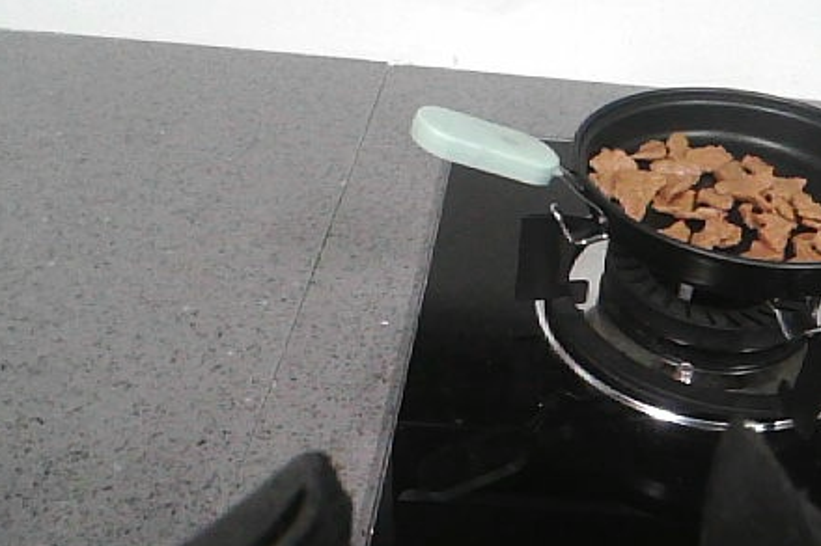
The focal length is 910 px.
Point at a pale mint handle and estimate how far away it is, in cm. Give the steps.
Location: (459, 138)
Edge pixels: (412, 124), (560, 168)
Size in pixels = √((560 − 412)² + (168 − 124)²) = 154 px
Physical size ≈ 6.5 cm
Distance = focal length × physical size / size in pixels = 910 × 6.5 / 154 = 38.4 cm
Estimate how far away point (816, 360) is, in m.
0.376
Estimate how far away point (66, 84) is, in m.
0.623
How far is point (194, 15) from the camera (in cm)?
66.9
